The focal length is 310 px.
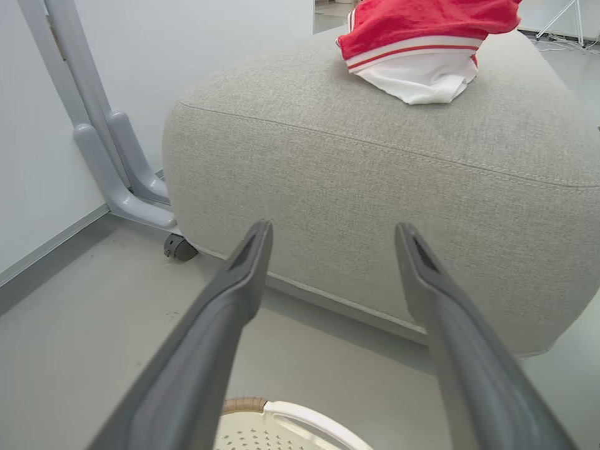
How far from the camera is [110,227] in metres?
0.671

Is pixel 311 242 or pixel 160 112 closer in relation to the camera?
pixel 311 242

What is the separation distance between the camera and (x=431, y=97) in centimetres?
29.5

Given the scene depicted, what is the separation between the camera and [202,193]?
1.290ft

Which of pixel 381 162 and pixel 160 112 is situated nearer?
pixel 381 162

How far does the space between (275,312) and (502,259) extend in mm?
346

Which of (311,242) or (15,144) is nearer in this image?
(311,242)

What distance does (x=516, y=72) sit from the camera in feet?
1.165

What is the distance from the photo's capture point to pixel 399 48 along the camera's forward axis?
31.1 cm

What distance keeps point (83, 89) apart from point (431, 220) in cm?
58.9

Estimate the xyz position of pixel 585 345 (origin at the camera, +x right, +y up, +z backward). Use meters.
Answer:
(0.444, -0.189, -0.433)

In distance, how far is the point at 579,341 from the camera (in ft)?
1.443

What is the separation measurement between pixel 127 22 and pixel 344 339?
0.657 meters

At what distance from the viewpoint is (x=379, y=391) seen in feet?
1.322

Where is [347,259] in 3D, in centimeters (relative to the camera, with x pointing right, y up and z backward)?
(5.4, -3.9, -34.3)

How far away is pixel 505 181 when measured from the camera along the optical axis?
25.2cm

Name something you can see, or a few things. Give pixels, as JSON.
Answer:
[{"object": "caster", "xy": [179, 247]}]

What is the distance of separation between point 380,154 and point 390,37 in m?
0.134
